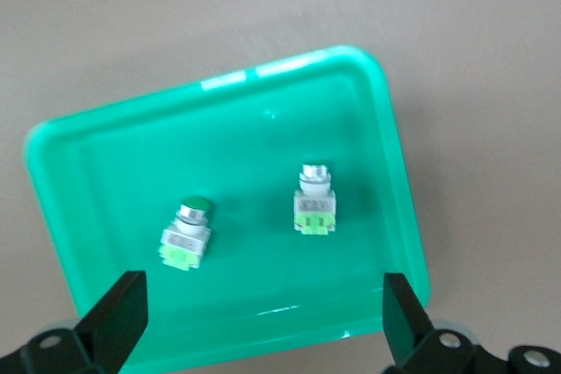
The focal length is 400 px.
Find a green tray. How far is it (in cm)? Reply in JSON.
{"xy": [228, 140], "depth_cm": 38.1}
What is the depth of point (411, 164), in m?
0.378
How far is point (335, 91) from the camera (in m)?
0.367
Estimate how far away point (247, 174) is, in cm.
38.6
